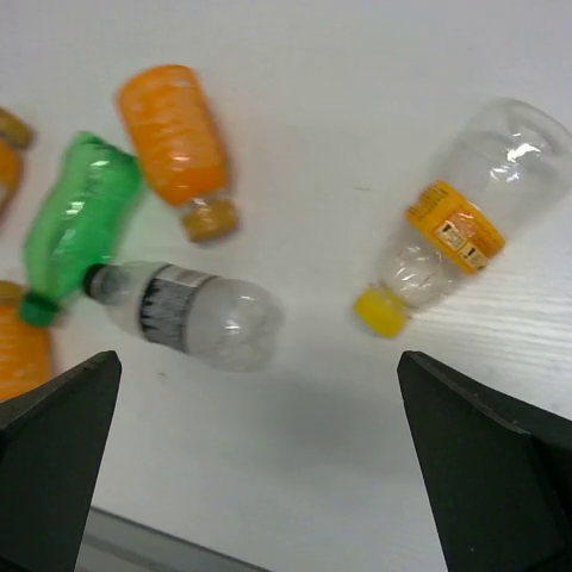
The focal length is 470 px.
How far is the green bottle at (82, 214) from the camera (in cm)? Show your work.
True size ≈ 15.7 cm
Endpoints: (28, 323), (116, 148)
Size in the image = √((116 - 28)² + (323 - 148)²) = 196 px
Distance from the camera = focal length × true size / size in the image = 470 × 15.7 / 196 = 37.6 cm
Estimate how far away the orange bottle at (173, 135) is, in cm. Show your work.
True size ≈ 12.3 cm
Endpoints: (148, 69), (213, 237)
Size in the image = √((213 - 148)² + (237 - 69)²) = 180 px
Distance from the camera = focal length × true size / size in the image = 470 × 12.3 / 180 = 32.1 cm
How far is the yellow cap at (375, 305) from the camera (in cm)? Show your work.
True size ≈ 3.3 cm
Endpoints: (361, 294), (402, 327)
Size in the image = √((402 - 361)² + (327 - 294)²) = 53 px
Distance from the camera = focal length × true size / size in the image = 470 × 3.3 / 53 = 29.3 cm
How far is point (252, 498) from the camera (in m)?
0.33
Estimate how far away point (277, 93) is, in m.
0.36
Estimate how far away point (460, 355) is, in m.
0.29
